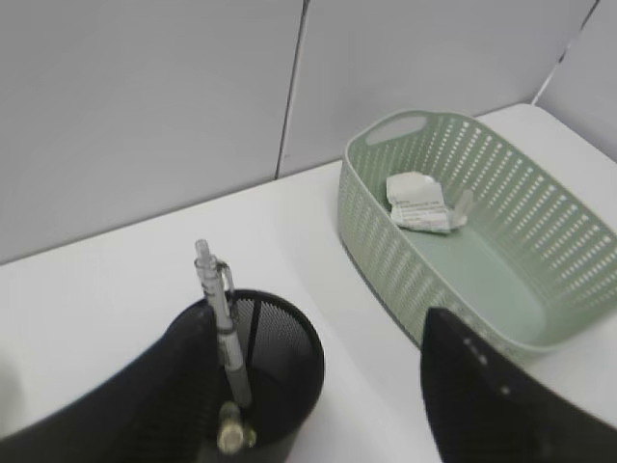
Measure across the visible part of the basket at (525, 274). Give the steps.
Physical span: about 16.7 cm
Edges: (396, 319), (536, 164)
Span in the image = sqrt((536 - 396)^2 + (319 - 164)^2) = 209 px
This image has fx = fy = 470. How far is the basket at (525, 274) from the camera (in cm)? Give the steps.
Distance from the camera = focal length * physical span / span in the image = 470 * 16.7 / 209 = 37.6 cm
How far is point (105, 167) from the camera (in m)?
0.334
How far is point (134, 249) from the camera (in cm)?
37.1
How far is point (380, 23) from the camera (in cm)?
37.6
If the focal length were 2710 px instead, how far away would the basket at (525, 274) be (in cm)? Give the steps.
Distance from the camera = focal length * physical span / span in the image = 2710 * 16.7 / 209 = 216.5 cm
